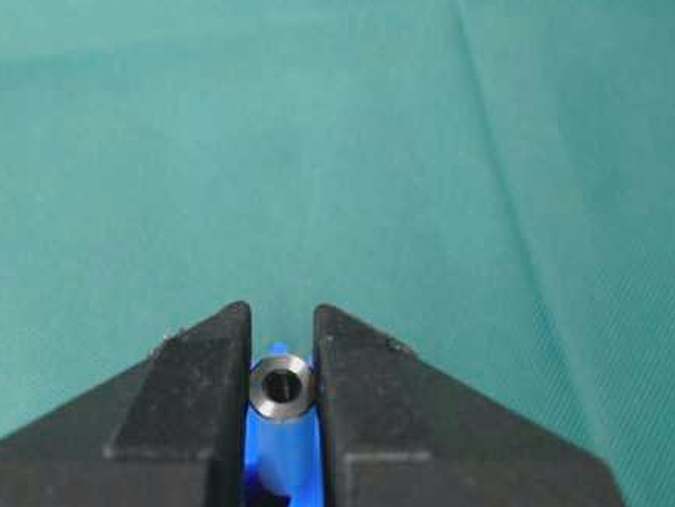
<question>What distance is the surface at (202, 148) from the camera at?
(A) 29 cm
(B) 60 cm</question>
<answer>A</answer>
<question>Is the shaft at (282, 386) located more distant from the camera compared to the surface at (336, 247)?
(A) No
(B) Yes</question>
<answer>A</answer>
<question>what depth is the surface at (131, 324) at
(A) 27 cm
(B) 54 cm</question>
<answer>A</answer>
